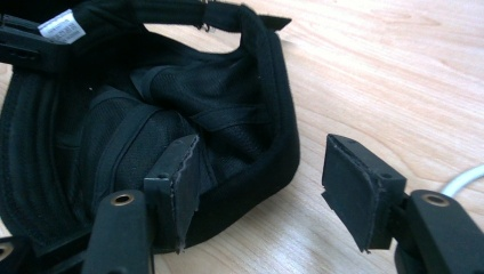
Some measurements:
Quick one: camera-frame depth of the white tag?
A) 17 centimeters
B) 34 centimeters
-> A) 17 centimeters
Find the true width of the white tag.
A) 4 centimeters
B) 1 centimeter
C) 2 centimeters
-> C) 2 centimeters
